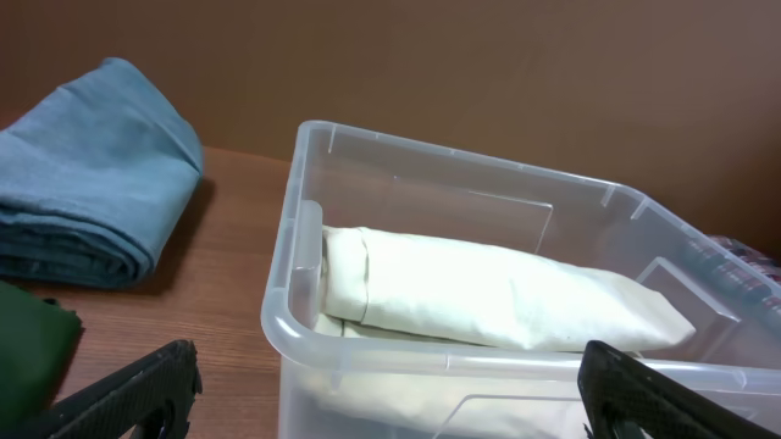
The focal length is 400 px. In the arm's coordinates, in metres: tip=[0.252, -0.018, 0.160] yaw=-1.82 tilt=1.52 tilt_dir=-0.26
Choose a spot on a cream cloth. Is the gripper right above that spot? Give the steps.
Cream cloth: pixel (489, 287)
Spot straight below the gripper: below the picture
Gap right in the picture: about 0.110 m
Gap up in the picture: about 0.190 m
Picture right, in the arm's axes = (cos(yaw), sin(yaw)) = (cos(-1.82), sin(-1.82)) = (-0.247, -0.969)
Picture up, in the arm's axes = (-sin(yaw), cos(yaw)) = (0.969, -0.247)
Move = gap right * picture right + gap up * picture up = 0.110 * (-0.247, -0.969) + 0.190 * (0.969, -0.247) = (0.157, -0.154) m
New position = tip + move = (0.252, -0.018) + (0.157, -0.154) = (0.409, -0.172) m
Length of the move = sqrt(0.157^2 + (-0.154)^2) = 0.220 m
Lined up (within 0.02 m)? 0.220 >= 0.02, so no
